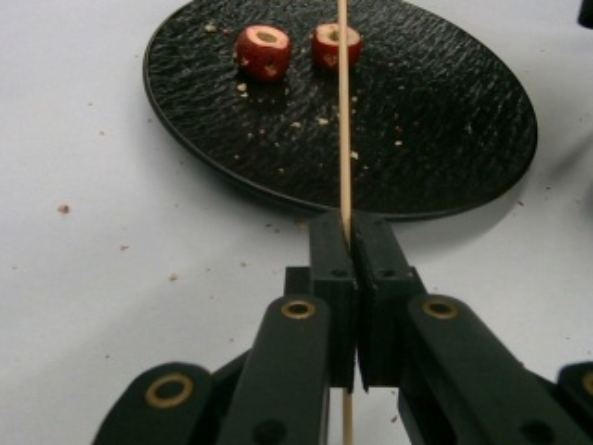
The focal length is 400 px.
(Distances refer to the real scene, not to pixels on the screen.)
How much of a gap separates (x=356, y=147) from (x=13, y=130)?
0.162 metres

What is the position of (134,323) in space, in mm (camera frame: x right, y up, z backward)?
(-56, -35, -140)

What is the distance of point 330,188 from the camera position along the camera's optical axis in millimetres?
167

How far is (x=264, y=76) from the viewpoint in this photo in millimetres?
215

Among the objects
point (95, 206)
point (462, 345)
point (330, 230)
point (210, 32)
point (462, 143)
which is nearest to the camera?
point (462, 345)

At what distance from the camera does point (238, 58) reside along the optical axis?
8.37 inches

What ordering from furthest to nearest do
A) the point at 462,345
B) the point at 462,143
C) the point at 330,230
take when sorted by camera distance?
the point at 462,143 → the point at 330,230 → the point at 462,345

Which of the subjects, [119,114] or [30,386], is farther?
[119,114]

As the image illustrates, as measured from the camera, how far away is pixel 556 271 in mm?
177

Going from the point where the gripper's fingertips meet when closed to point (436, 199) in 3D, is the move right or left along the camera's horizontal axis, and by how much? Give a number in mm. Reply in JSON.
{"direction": "right", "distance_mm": 47}

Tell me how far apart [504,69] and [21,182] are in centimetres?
26.3

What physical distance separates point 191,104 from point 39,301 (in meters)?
0.103

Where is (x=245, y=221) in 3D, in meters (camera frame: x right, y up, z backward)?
(-0.022, 0.000, -0.173)

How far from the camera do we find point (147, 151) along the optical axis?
19.1cm

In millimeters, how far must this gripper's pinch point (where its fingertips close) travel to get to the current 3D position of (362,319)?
34

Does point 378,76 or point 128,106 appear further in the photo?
point 378,76

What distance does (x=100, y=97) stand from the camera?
0.211 m

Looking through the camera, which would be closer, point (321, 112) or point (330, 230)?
point (330, 230)

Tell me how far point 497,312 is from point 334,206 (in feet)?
0.261

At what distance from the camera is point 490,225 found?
19.0cm

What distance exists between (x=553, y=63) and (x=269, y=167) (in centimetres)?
26.4

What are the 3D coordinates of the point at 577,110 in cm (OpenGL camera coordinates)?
(18.9, 7.5, -26.5)

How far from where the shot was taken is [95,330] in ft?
0.449

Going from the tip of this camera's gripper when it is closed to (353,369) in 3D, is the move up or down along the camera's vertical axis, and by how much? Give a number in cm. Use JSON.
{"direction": "down", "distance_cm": 2.2}

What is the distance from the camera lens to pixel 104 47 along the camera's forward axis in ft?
0.783

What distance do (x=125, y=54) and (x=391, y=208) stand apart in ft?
0.604

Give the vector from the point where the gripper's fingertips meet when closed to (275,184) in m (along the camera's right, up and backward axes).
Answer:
(-0.020, 0.023, -0.045)
